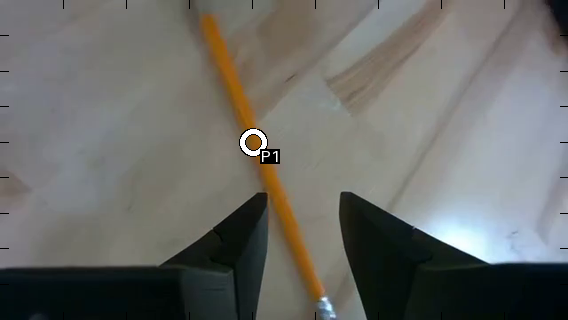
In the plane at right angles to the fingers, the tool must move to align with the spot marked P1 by 2.6 cm to the left and 1.0 cm up.
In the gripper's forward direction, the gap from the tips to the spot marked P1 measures 5.2 cm.
